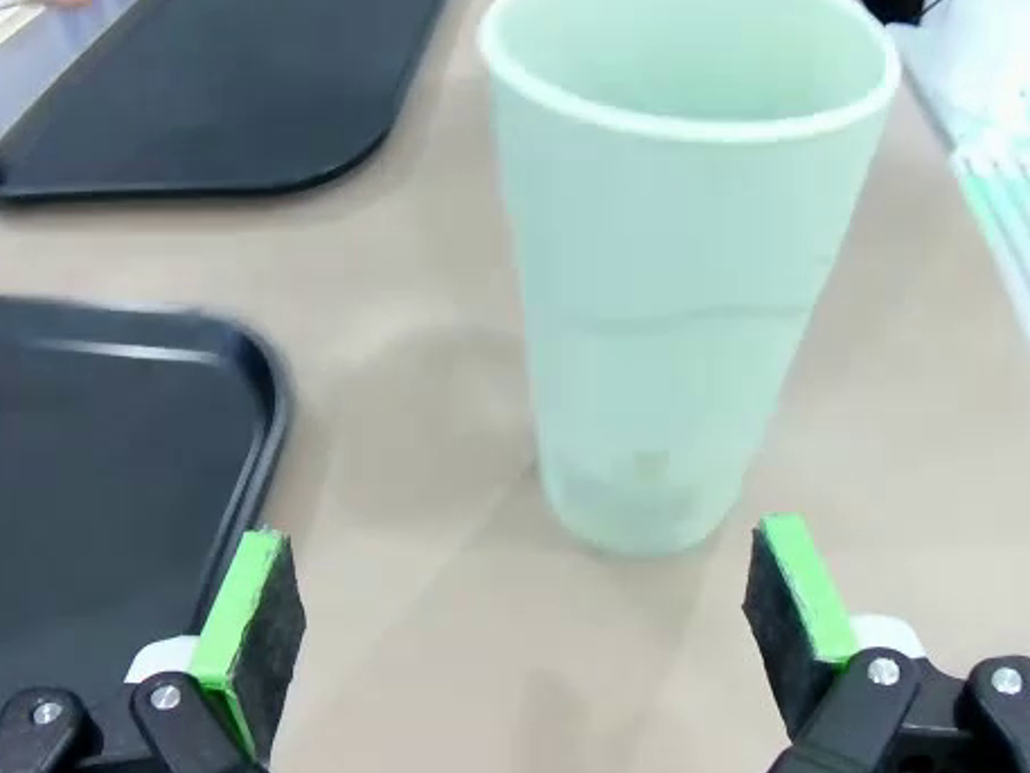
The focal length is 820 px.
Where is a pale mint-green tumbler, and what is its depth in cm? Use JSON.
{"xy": [688, 102], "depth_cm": 21.1}
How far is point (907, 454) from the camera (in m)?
0.27
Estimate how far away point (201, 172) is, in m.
0.41
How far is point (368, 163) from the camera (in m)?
0.41
